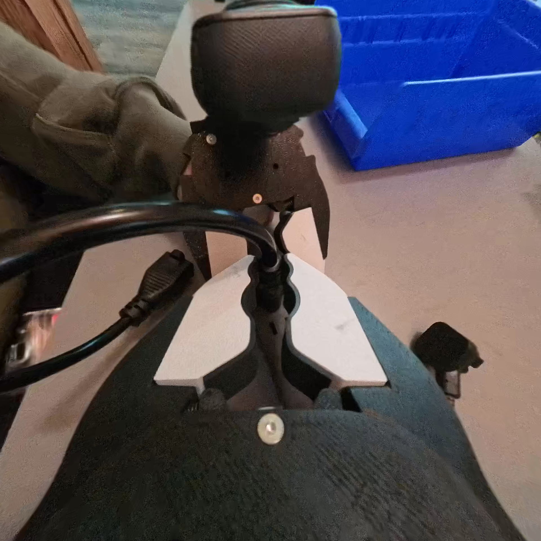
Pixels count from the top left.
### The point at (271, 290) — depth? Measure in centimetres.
Roughly 14.9 centimetres from the viewpoint.

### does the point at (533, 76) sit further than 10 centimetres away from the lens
yes

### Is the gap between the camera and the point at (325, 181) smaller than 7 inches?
no

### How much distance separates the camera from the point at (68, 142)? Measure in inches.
7.2 inches.

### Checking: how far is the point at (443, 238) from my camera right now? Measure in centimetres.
About 25.5 centimetres from the camera.

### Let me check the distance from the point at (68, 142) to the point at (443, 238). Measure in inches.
14.6 inches or so.

